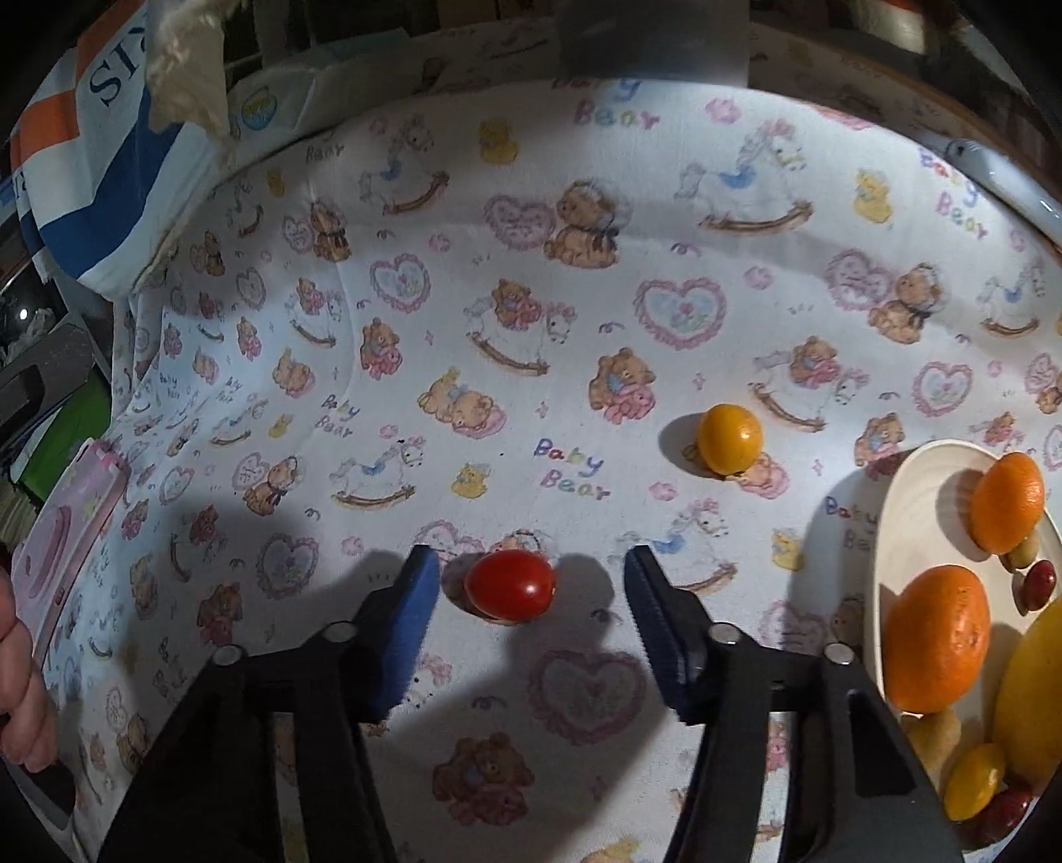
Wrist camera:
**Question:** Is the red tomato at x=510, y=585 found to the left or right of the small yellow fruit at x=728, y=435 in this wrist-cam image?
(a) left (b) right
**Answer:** a

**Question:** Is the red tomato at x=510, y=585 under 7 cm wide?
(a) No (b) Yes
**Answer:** b

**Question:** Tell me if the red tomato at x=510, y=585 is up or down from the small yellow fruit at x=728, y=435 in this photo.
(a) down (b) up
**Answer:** a

